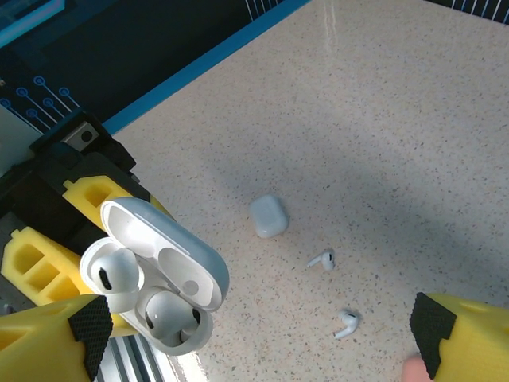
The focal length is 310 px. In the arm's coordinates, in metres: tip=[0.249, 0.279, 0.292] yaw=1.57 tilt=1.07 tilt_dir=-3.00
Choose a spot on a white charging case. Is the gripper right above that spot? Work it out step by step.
White charging case: pixel (177, 263)
Going straight down, the gripper lands at: (329, 373)
Error right in the image ≈ -0.029 m
Error up in the image ≈ 0.018 m
Image right, in the arm's axes = (cos(yaw), sin(yaw)) = (cos(1.57), sin(1.57)) = (0.001, 1.000)
Image up, in the arm's axes = (-sin(yaw), cos(yaw)) = (-1.000, 0.001)
Move = error right × image right + error up × image up = -0.029 × (0.001, 1.000) + 0.018 × (-1.000, 0.001) = (-0.018, -0.029) m
Goal = tip + move = (0.249, 0.279) + (-0.018, -0.029) = (0.231, 0.250) m
Distance to move = √((-0.018)² + (-0.029)²) = 0.034 m
Lined up (within 0.02 m)? 0.034 ≥ 0.02, so no
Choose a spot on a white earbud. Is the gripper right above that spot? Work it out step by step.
White earbud: pixel (326, 258)
Going straight down, the gripper lands at: (329, 373)
Error right in the image ≈ 0.013 m
Error up in the image ≈ 0.119 m
Image right, in the arm's axes = (cos(yaw), sin(yaw)) = (cos(1.57), sin(1.57)) = (0.001, 1.000)
Image up, in the arm's axes = (-sin(yaw), cos(yaw)) = (-1.000, 0.001)
Move = error right × image right + error up × image up = 0.013 × (0.001, 1.000) + 0.119 × (-1.000, 0.001) = (-0.119, 0.013) m
Goal = tip + move = (0.249, 0.279) + (-0.119, 0.013) = (0.130, 0.292) m
Distance to move = √((-0.119)² + 0.013²) = 0.120 m
Lined up (within 0.02 m)? 0.120 ≥ 0.02, so no
